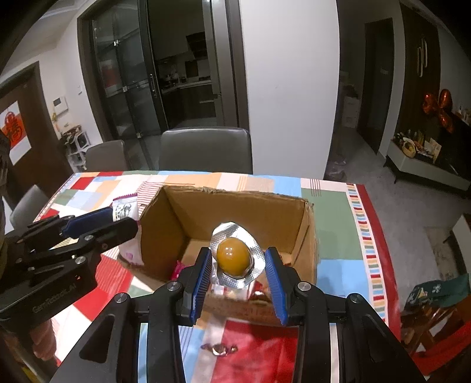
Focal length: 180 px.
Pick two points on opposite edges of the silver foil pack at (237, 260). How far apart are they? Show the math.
Actual size ≈ 4.6 cm
Opposite edges: (236, 223), (238, 288)
Size in pixels = √((238 - 236)² + (288 - 223)²) = 65 px
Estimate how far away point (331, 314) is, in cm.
6.5
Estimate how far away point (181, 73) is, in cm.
286.4
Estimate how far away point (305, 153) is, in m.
1.239
